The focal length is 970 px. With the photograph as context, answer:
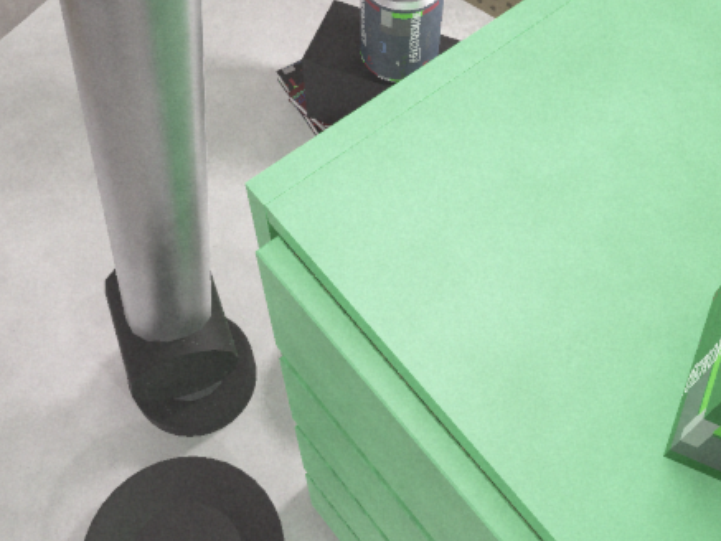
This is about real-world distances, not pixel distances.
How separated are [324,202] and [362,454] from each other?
0.520ft

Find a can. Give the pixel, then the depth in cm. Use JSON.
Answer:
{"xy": [401, 28], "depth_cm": 83.0}

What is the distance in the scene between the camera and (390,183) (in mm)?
399

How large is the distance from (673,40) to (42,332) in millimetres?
690

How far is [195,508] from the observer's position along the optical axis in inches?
33.86

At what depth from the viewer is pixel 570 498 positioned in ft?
1.13

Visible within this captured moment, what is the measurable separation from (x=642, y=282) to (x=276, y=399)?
0.57 m

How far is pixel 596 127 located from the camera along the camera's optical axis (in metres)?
0.41

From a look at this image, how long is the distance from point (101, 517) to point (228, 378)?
0.15 metres

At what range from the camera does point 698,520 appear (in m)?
0.34

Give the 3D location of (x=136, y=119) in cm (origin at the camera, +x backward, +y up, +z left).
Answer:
(-49.6, 7.7, 11.4)

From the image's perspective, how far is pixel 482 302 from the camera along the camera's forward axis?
37.6cm

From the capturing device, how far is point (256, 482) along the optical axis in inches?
33.63

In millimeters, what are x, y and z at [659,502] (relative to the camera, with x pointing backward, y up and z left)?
(-343, -82, -106)

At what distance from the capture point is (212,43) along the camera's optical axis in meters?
1.08
